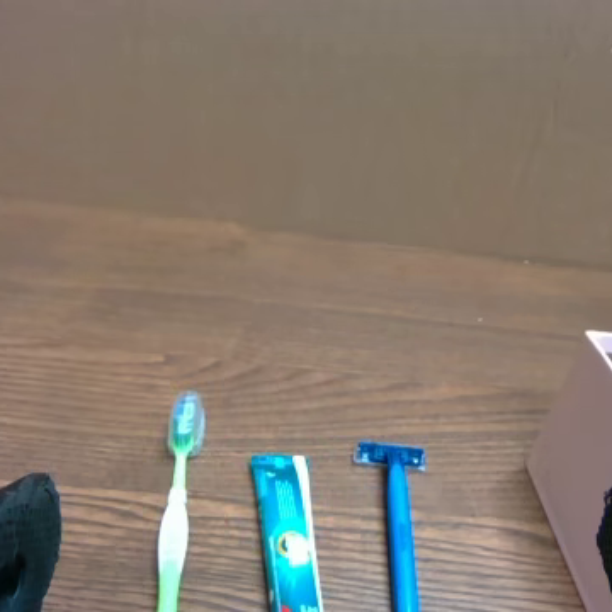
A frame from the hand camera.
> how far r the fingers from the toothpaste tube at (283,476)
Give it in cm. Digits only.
21.6
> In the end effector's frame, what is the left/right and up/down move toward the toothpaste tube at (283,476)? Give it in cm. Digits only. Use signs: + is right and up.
[-2.8, -14.3]
